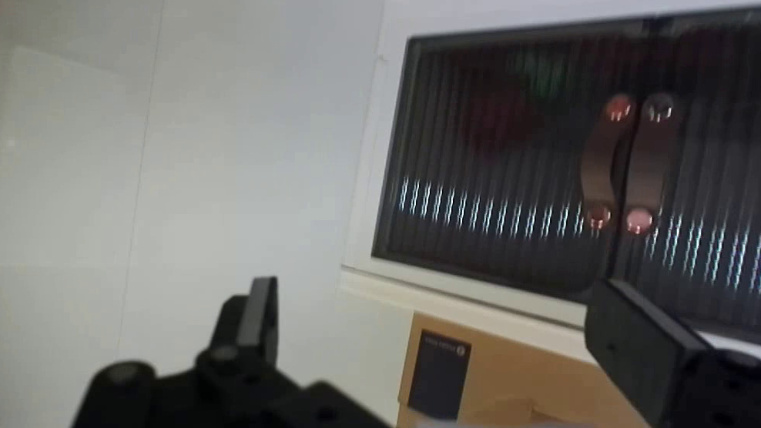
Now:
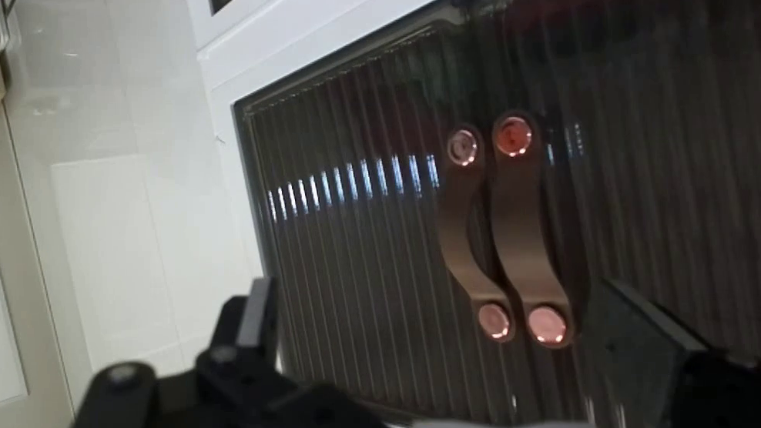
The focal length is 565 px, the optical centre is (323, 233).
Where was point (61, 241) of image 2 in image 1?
[11, 120]
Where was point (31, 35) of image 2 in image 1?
out of view
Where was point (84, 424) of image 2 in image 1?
on the gripper
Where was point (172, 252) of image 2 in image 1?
[158, 163]
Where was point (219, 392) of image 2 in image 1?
on the gripper
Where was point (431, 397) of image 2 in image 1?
[521, 267]
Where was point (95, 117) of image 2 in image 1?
[114, 14]
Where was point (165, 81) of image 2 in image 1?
[219, 7]
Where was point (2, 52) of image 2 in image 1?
out of view
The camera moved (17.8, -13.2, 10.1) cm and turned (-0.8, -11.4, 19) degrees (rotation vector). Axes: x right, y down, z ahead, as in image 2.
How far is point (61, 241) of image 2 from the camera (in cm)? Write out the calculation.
Match in image 1: (11, 120)
Lens distortion: small
Corrected for the turn = (11, 120) rotated by (0.8, 11.4, -19) degrees = (124, 203)
Shift in x = 124 - 61 = 63 px
Pixels from centre = 124 - 323 = -199 px
Depth = (focal length × move right - pixels from centre × move ahead) / shift = (565 × 17.8 - (-199) × 10.1) / 63 = (10057 - (-2009.9)) / 63 = 12066.9 / 63 = 191.5 cm
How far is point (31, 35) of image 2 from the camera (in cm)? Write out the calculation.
Match in image 1: out of view, so can't triangulate
Depth by eye ≈ 166.5 cm
